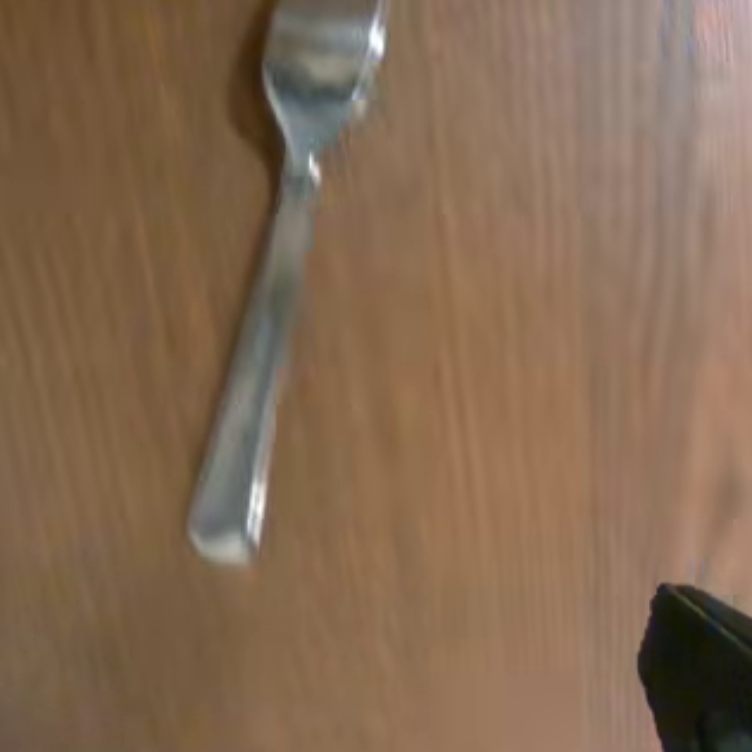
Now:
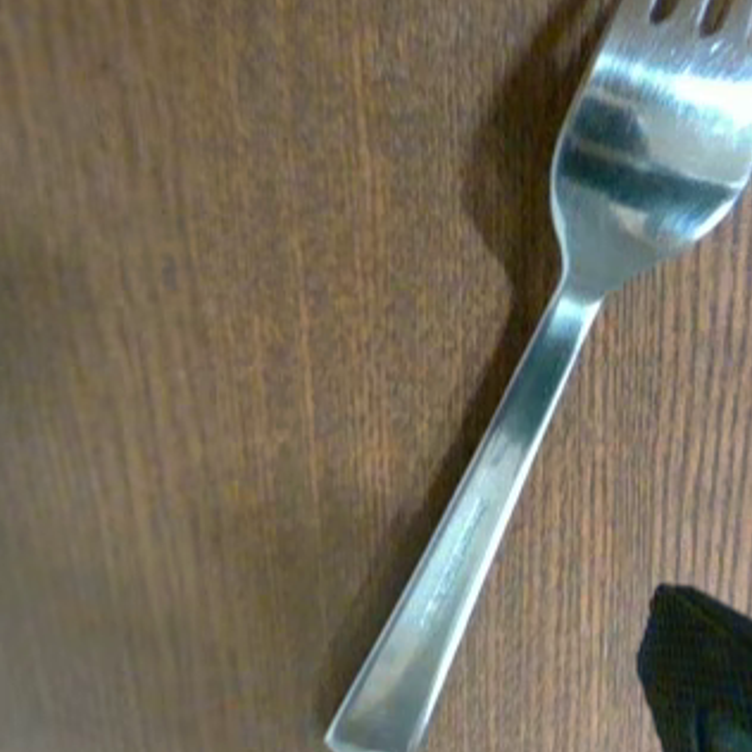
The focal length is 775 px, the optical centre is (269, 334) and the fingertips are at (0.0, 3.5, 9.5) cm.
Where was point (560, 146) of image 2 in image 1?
[266, 68]
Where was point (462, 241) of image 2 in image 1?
[233, 149]
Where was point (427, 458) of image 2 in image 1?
[230, 299]
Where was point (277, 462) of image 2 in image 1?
[132, 324]
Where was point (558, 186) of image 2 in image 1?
[274, 94]
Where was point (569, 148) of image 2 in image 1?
[273, 69]
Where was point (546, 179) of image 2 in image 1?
[266, 93]
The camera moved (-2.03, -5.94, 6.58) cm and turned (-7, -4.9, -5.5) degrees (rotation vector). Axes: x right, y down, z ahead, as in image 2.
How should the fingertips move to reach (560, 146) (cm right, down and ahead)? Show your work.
In image 1: (266, 68)
Lens distortion: small
With the camera's turn undone = (266, 68) rotated by (7, 4.9, 5.5) degrees = (366, -40)
Shift in x = 366 - 560 = -194 px
Pixels from centre = 366 - 269 = 97 px
Depth = (focal length * move right - pixels from centre * move ahead) / shift = (775 * (-2.03) - 97 * 6.58) / (-194) = (-1573.25 - 638.26) / (-194) = -2211.51 / (-194) = 11.4 cm
Right of the camera = (x - centre x) * depth / focal length = (560 - 269) * 11.4 / 775 = 4.3 cm
Down from the camera = (y - centre y) * depth / focal length = (146 - 334) * 11.4 / 775 = -2.8 cm
From the fingertips = (right, down, depth) - fingertips = (4.3, -2.8, 11.4) - (0.0, 3.5, 9.5) = (4.3, -6.3, 1.9) cm
Would the fingertips close on that exact spot? no
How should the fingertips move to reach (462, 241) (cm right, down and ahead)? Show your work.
In image 1: (233, 149)
Lens distortion: small
With the camera's turn undone = (233, 149) rotated by (7, 4.9, 5.5) degrees = (322, 46)
Shift in y = 46 - 241 = -195 px
Pixels from centre = 46 - 334 = -288 px
Depth = (focal length * move down - pixels from centre * move ahead) / shift = (775 * (-5.94) - (-288) * 6.58) / (-195) = (-4603.5 - (-1895.04)) / (-195) = -2708.46 / (-195) = 13.9 cm
Right of the camera = (x - centre x) * depth / focal length = (462 - 269) * 13.9 / 775 = 3.5 cm
Down from the camera = (y - centre y) * depth / focal length = (241 - 334) * 13.9 / 775 = -1.7 cm
From the fingertips = (right, down, depth) - fingertips = (3.5, -1.7, 13.9) - (0.0, 3.5, 9.5) = (3.5, -5.2, 4.4) cm
Would the fingertips close on that exact spot? no
